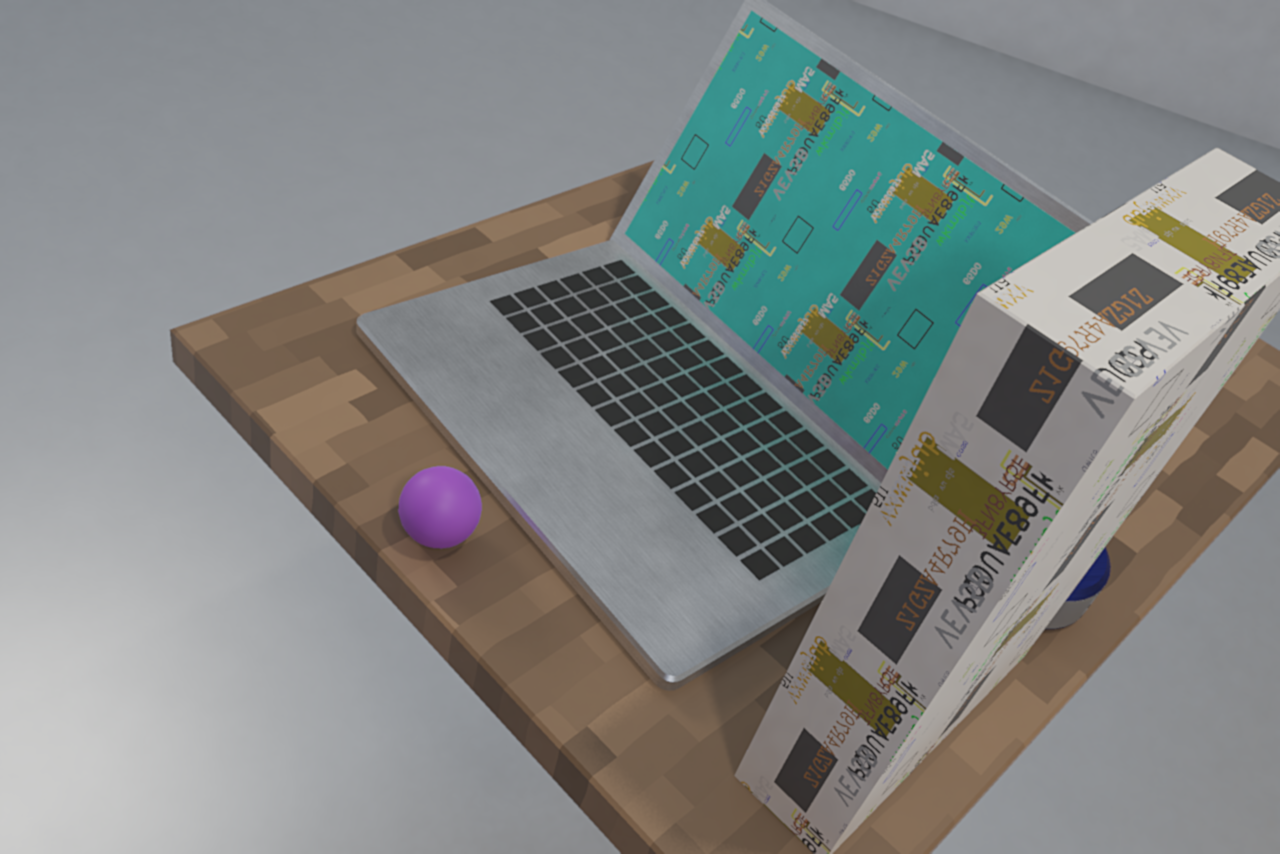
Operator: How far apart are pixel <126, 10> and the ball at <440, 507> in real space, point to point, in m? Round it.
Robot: Going straight from pixel <126, 10> to the ball at <440, 507> covers 2.21 m.
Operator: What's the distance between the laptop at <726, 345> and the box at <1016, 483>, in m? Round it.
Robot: A string stretched from the laptop at <726, 345> to the box at <1016, 483> would measure 0.41 m.
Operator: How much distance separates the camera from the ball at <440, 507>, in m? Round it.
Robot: The ball at <440, 507> lies at roughly 0.59 m from the camera.
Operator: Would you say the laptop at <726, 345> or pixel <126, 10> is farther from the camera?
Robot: Of the pair the laptop at <726, 345> and pixel <126, 10>, the one farther out is pixel <126, 10>.
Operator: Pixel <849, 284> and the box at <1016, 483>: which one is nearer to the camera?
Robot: Of the box at <1016, 483> and pixel <849, 284>, the one nearer the lens is the box at <1016, 483>.
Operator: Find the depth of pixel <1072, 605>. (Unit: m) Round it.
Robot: The camera sees pixel <1072, 605> at a depth of 0.64 m.
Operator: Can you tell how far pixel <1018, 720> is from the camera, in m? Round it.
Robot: From the viewpoint of this photo, pixel <1018, 720> is 0.61 m away.
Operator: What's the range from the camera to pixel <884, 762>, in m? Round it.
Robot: Measured from the camera, pixel <884, 762> is 0.47 m away.
